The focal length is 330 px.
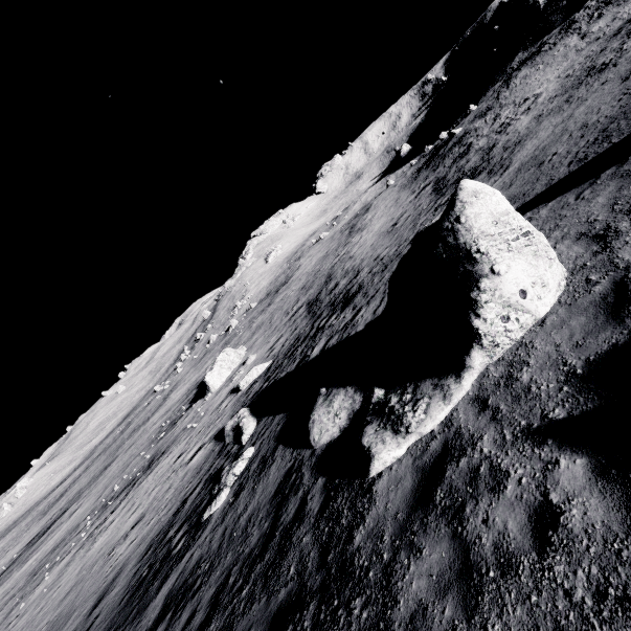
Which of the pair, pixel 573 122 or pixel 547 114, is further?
pixel 547 114

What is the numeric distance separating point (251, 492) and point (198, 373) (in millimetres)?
47818

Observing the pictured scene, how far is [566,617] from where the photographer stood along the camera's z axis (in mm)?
3201

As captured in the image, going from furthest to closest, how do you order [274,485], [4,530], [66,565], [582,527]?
[4,530], [66,565], [274,485], [582,527]

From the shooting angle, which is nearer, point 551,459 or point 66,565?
point 551,459

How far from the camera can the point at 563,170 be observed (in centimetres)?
1139

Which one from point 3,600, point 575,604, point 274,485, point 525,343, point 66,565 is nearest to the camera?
point 575,604

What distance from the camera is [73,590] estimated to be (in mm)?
18224

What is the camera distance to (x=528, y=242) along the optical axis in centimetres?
692

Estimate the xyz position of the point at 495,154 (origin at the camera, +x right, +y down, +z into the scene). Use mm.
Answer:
(13029, -11693, 23802)

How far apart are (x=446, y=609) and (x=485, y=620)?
52 centimetres

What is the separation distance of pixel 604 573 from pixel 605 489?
2.79 feet

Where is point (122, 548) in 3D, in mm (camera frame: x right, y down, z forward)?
(-9957, 12046, 17739)

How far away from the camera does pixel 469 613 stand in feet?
12.7

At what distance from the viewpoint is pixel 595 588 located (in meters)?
3.19

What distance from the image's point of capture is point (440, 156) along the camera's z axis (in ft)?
145

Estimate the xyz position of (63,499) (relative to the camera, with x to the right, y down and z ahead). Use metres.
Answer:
(-36.41, 26.52, 49.49)

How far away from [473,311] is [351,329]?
999 cm

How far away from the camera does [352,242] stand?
44.4 meters

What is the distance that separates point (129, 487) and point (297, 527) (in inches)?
1026

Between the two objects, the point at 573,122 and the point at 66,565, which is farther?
the point at 66,565

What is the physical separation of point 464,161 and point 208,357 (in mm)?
51085

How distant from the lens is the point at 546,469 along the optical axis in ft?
14.2
